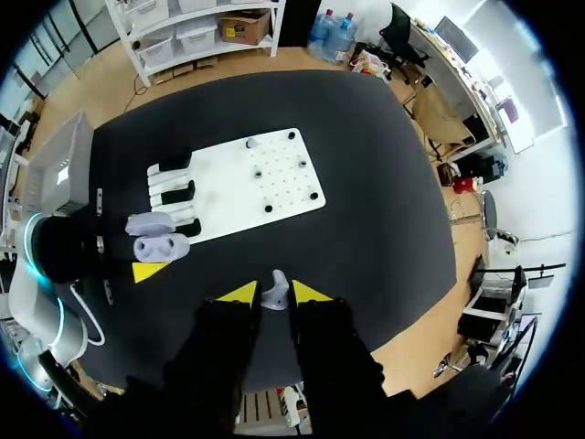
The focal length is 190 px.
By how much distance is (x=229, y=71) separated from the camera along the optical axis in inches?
48.12

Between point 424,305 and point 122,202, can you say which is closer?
point 122,202

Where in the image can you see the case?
(157,238)

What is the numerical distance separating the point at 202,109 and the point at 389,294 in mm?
542

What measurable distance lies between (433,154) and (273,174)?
1517 millimetres

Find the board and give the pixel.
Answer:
[233,183]

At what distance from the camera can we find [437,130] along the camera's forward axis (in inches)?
35.16

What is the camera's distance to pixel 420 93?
81.6 centimetres

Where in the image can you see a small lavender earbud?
[274,294]

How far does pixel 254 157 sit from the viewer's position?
1.063ft

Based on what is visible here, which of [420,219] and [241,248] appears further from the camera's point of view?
[420,219]

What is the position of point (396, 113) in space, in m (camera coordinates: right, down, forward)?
(0.318, -0.275, 0.413)

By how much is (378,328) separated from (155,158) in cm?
56.2

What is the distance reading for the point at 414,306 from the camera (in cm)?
33.0

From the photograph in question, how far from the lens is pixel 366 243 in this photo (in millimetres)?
335

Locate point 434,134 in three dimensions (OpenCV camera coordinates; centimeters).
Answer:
(107.2, -54.9, 95.0)

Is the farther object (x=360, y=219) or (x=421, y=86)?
(x=421, y=86)

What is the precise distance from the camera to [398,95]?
139.4 centimetres

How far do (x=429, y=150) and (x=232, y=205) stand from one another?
5.466ft

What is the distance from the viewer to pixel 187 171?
0.303 meters
